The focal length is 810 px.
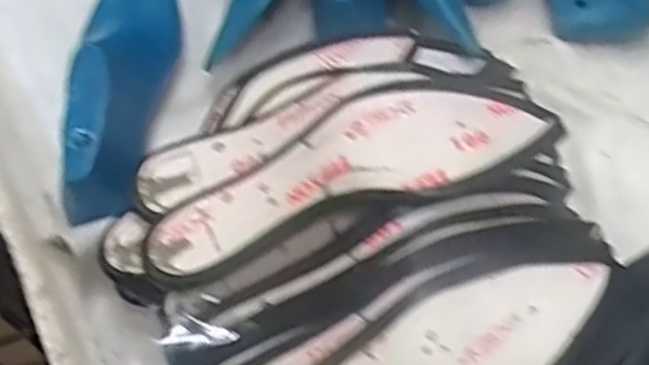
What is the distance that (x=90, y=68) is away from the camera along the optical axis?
0.530 m

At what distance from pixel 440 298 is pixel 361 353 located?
0.149ft

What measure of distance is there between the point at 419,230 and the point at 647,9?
0.972 feet

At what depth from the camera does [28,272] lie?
57.7 centimetres

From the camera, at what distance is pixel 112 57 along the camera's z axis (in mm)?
533

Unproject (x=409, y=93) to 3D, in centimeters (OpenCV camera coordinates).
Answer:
(4.8, -4.9, 45.5)

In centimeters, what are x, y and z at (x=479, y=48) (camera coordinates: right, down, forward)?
(11.4, -9.7, 59.7)

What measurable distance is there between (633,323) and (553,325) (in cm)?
4.3

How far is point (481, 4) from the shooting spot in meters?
0.639

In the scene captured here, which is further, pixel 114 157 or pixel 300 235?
pixel 114 157

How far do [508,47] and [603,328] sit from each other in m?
0.271

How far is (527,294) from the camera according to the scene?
39.8 centimetres

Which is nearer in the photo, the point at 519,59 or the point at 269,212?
the point at 269,212

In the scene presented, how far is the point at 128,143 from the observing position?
543mm

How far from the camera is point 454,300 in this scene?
1.256 feet

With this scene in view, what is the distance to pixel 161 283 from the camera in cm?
45.9

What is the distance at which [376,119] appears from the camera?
1.441ft

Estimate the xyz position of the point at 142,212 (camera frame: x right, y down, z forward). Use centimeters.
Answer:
(-10.5, 1.8, 47.8)

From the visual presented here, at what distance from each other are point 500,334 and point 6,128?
40.6 cm

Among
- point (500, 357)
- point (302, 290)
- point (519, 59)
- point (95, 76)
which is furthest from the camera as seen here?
point (519, 59)

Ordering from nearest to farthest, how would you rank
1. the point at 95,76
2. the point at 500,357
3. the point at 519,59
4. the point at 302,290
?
the point at 500,357 < the point at 302,290 < the point at 95,76 < the point at 519,59

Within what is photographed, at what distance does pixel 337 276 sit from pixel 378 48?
188 mm

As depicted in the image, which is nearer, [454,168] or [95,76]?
[454,168]
